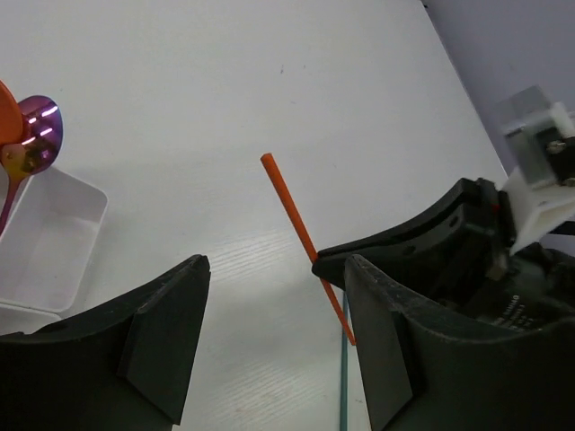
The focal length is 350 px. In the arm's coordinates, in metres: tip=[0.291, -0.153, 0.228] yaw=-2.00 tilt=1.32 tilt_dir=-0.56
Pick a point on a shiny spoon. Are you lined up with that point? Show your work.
Shiny spoon: pixel (30, 156)
Going straight down, the gripper lands at: (177, 317)
Error right in the picture: about -0.121 m
Error up in the picture: about 0.081 m
Picture right, in the arm's axes = (cos(yaw), sin(yaw)) = (cos(-2.00), sin(-2.00)) = (-0.416, -0.909)
Picture up, in the arm's axes = (-sin(yaw), cos(yaw)) = (0.909, -0.416)
Move = error right * picture right + error up * picture up = -0.121 * (-0.416, -0.909) + 0.081 * (0.909, -0.416) = (0.124, 0.076) m
New position = tip + move = (0.291, -0.153) + (0.124, 0.076) = (0.415, -0.077) m
Length of the move = sqrt(0.124^2 + 0.076^2) = 0.145 m
Lined up (within 0.02 m)? 0.145 >= 0.02, so no
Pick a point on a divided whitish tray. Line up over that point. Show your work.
Divided whitish tray: pixel (48, 237)
Going straight down, the gripper lands at: (177, 317)
Error right in the picture: about -0.115 m
Error up in the picture: about 0.059 m
Picture right, in the arm's axes = (cos(yaw), sin(yaw)) = (cos(-2.00), sin(-2.00)) = (-0.416, -0.909)
Picture up, in the arm's axes = (-sin(yaw), cos(yaw)) = (0.909, -0.416)
Move = error right * picture right + error up * picture up = -0.115 * (-0.416, -0.909) + 0.059 * (0.909, -0.416) = (0.101, 0.080) m
New position = tip + move = (0.291, -0.153) + (0.101, 0.080) = (0.392, -0.073) m
Length of the move = sqrt(0.101^2 + 0.080^2) = 0.129 m
Lined up to begin with (within 0.02 m)? 0.129 >= 0.02, so no
